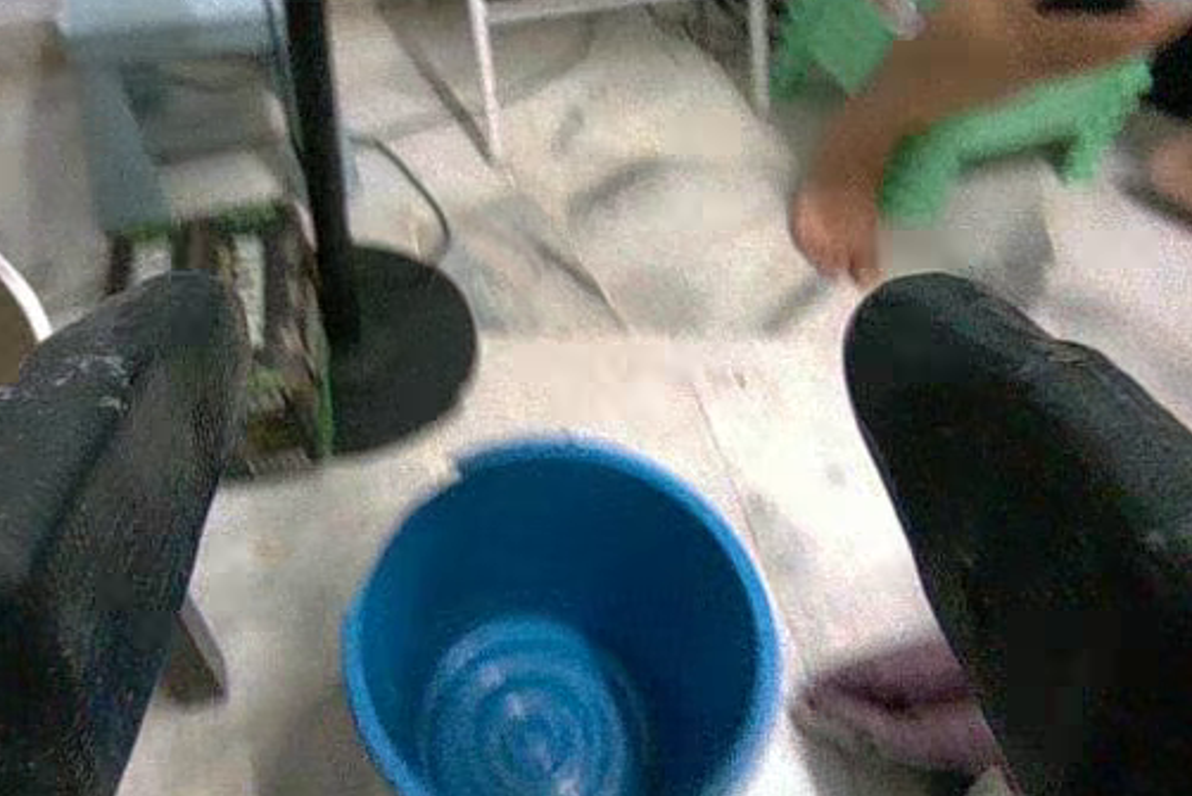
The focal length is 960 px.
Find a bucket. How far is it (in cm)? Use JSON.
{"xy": [561, 666], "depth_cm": 81.3}
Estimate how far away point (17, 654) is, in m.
0.058
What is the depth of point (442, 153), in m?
1.254
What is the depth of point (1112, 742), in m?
0.064
